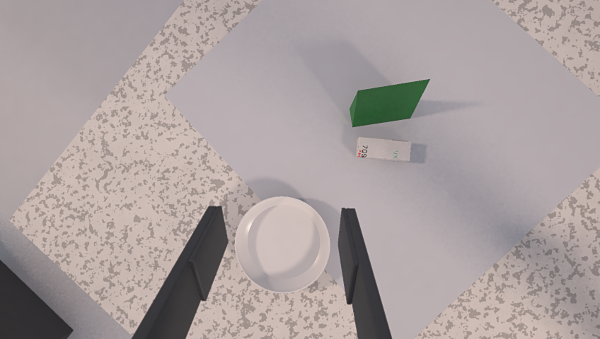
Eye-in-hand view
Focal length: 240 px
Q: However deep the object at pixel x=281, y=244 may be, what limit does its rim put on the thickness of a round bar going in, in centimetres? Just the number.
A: 9.3
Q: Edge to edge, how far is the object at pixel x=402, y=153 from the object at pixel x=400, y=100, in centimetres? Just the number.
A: 1.3
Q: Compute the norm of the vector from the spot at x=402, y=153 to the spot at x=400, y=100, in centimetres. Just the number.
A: 5.1
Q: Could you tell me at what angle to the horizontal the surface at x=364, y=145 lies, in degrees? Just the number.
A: 0
